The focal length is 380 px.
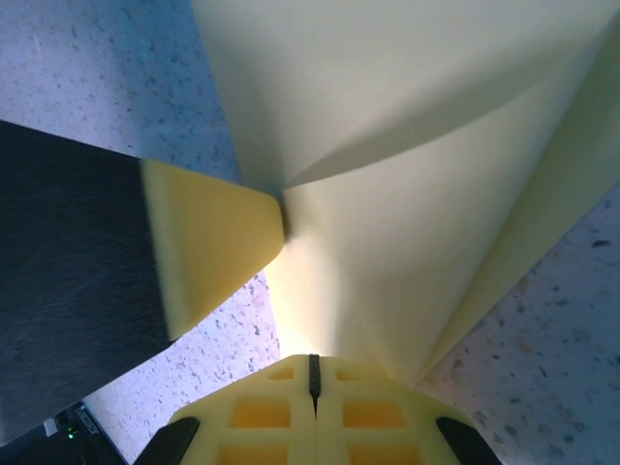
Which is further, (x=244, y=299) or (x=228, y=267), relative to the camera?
(x=244, y=299)

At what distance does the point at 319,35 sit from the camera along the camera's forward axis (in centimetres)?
8.2

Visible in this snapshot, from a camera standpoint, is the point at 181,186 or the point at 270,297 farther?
the point at 270,297

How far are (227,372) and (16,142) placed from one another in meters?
0.112

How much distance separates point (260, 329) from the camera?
0.410ft

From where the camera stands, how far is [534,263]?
0.064 meters

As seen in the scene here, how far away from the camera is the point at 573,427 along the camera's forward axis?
6.6 centimetres

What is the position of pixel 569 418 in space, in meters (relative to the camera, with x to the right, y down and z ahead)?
(0.046, 0.032, 0.066)

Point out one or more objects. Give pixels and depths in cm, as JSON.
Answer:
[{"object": "creased paper", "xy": [407, 194], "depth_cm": 7.7}]

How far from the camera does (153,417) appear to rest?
22.4 cm

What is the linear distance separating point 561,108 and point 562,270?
0.026 metres

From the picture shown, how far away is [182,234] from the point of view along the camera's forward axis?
0.072 metres

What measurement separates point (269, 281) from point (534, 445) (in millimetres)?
75

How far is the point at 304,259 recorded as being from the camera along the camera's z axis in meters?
0.101

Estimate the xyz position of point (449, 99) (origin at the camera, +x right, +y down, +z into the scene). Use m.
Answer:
(0.025, -0.024, 0.067)

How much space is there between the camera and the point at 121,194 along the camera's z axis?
0.219 ft
